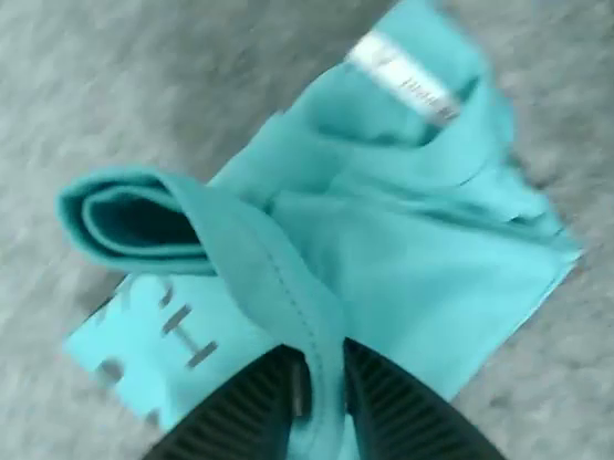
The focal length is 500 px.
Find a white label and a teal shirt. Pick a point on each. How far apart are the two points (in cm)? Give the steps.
White label: at (377, 55), depth: about 16.0 cm
Teal shirt: at (365, 221), depth: about 16.7 cm
Offset across the image: about 5.2 cm
Depth offset = 16.7 - 16.0 = 0.7 cm
Distance = sqrt(offset across the image^2 + depth offset^2) = sqrt(5.2^2 + 0.7^2) = 5.2 cm
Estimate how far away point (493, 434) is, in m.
0.212
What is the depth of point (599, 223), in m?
0.192
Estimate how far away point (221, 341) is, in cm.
14.9
